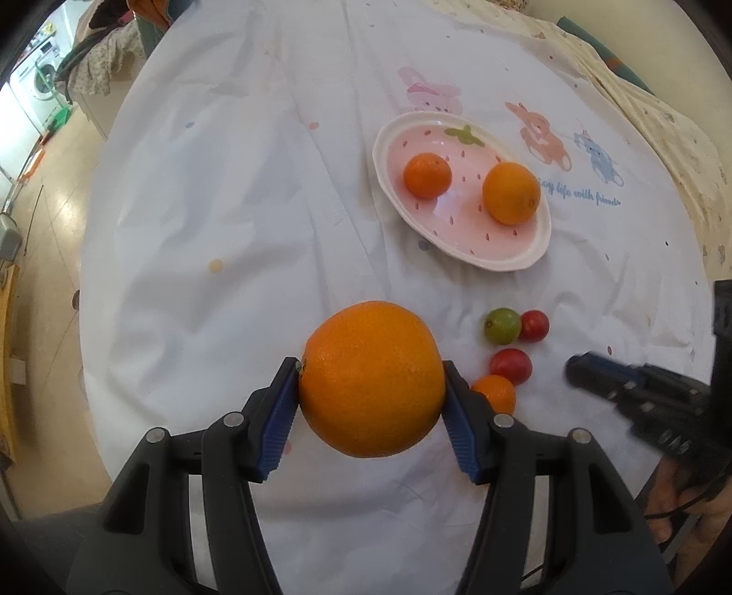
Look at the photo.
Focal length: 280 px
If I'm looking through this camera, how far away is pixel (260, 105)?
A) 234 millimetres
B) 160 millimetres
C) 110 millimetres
A

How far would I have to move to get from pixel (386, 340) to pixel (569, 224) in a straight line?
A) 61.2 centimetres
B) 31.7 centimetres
B

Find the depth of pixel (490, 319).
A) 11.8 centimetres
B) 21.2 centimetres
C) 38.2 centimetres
B

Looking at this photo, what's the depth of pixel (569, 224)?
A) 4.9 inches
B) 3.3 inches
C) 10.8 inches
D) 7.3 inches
C

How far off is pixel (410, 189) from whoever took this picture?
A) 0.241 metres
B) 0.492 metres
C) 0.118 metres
A

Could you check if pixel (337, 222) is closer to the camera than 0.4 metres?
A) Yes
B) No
A

